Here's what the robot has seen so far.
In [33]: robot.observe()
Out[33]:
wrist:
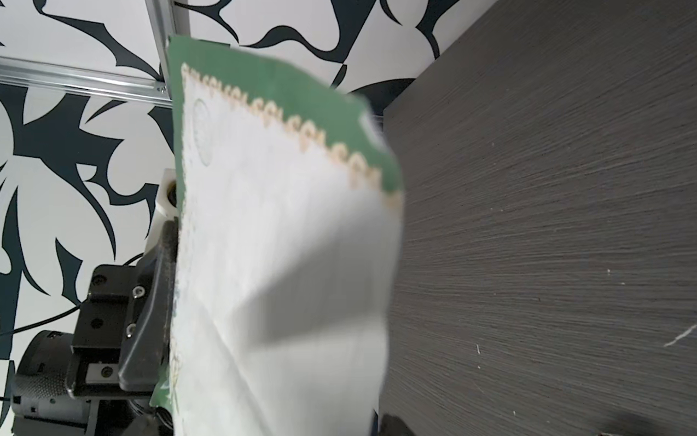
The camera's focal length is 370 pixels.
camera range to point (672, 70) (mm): 304
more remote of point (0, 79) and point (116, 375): point (0, 79)
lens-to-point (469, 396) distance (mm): 444
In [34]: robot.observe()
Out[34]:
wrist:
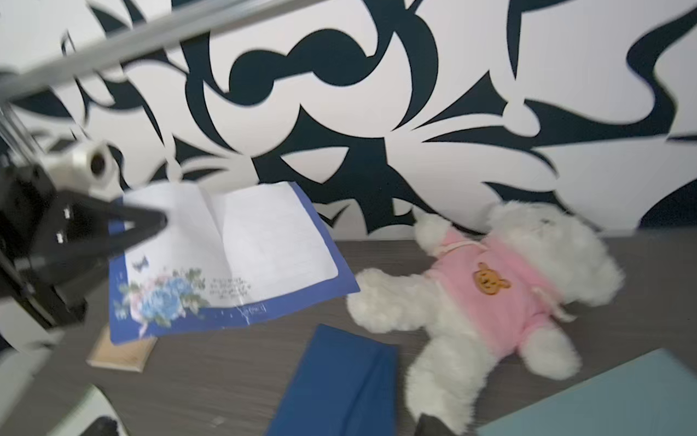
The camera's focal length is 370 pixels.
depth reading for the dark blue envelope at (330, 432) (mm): 453
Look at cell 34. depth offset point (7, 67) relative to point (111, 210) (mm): 334
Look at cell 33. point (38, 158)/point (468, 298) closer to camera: point (468, 298)
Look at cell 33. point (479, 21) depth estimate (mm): 506
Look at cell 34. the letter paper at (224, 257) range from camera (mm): 255
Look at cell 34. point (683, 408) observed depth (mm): 440
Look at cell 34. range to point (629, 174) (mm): 580
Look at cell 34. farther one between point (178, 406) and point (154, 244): point (178, 406)
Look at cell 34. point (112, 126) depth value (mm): 628
